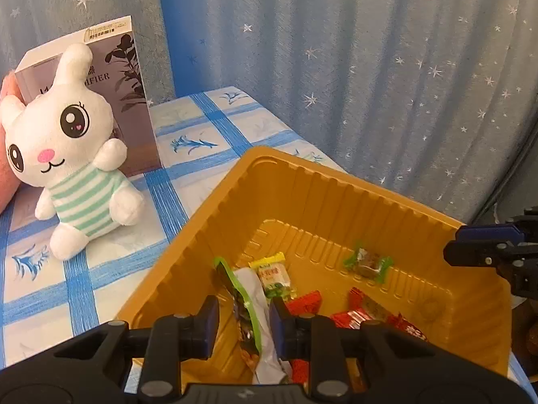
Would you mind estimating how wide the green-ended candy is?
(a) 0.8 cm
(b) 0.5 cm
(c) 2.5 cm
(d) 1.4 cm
(c) 2.5 cm
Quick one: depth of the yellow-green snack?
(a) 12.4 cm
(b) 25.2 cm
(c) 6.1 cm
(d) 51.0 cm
(b) 25.2 cm
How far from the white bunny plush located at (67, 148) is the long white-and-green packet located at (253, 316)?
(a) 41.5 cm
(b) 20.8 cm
(b) 20.8 cm
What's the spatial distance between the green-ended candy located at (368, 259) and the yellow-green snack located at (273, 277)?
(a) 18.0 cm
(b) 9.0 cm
(b) 9.0 cm
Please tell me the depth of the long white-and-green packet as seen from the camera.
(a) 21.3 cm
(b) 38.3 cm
(a) 21.3 cm
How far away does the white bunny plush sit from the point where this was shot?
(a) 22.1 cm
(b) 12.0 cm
(a) 22.1 cm
